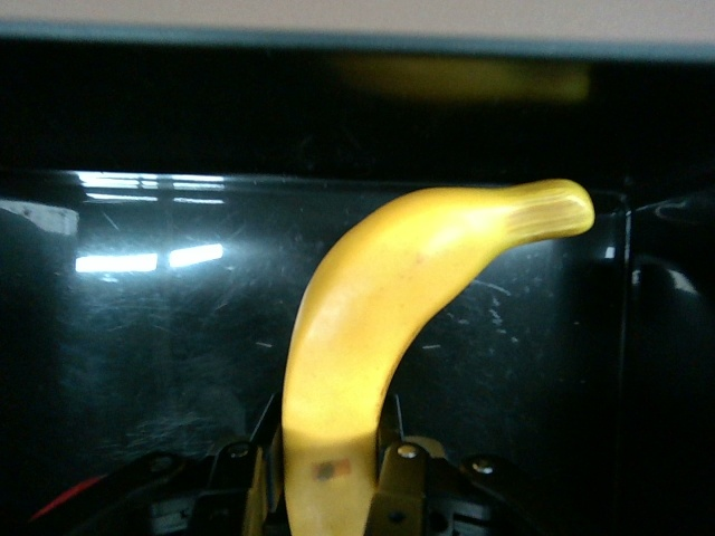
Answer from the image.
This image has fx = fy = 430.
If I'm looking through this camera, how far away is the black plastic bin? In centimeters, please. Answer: 18.6 centimeters
